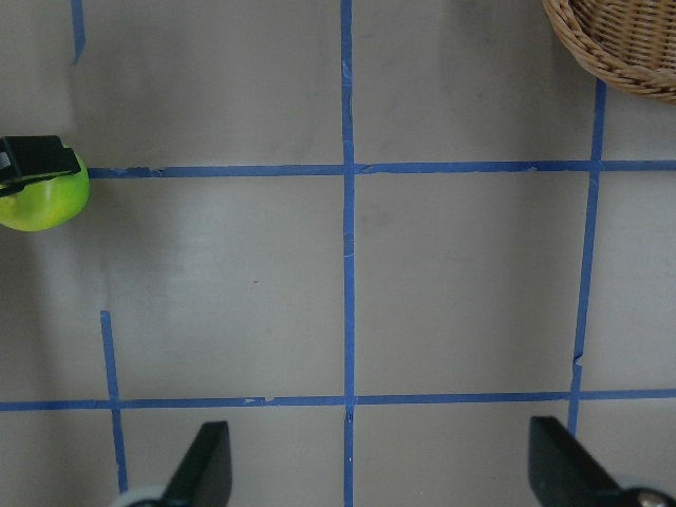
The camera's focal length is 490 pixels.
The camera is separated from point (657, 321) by 50.0 cm.
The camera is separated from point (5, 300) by 48.6 cm.
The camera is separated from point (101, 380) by 50.3 cm.
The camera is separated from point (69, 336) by 49.4 cm.
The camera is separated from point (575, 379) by 51.1 cm.
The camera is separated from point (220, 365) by 50.2 cm.
